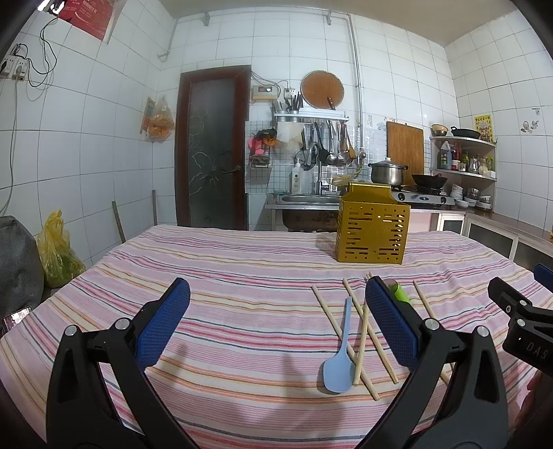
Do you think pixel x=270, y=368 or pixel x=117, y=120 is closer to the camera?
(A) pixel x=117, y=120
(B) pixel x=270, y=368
B
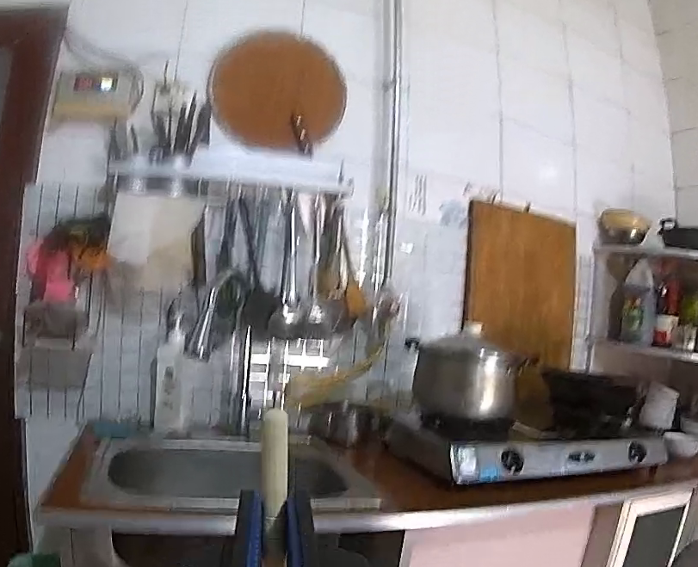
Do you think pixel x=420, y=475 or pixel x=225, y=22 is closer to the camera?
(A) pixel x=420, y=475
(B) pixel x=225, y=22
A
